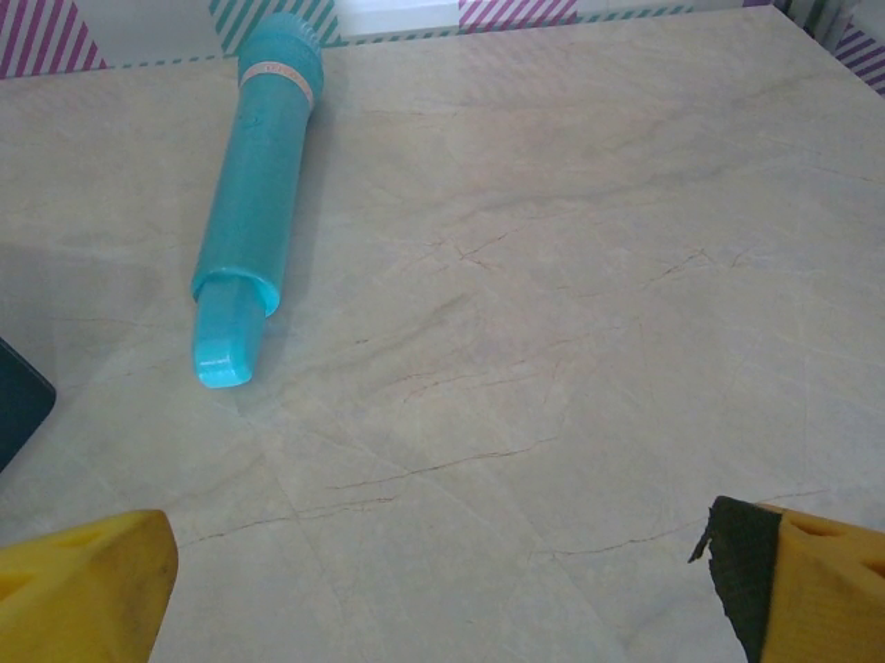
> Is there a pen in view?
Yes.
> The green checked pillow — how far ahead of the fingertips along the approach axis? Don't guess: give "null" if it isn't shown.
null
